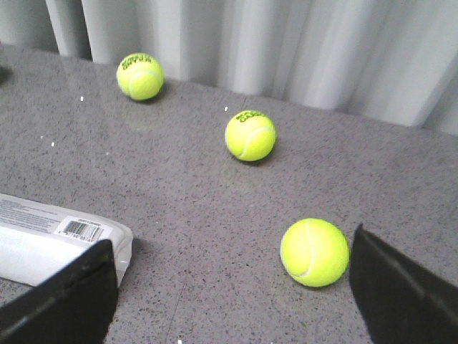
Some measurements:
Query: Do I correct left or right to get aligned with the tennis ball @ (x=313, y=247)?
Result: right
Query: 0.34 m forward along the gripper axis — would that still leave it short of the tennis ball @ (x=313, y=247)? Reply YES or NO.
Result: NO.
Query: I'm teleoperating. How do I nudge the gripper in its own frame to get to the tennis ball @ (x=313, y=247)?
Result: Right 0.077 m; down 0.119 m; forward 0.186 m.
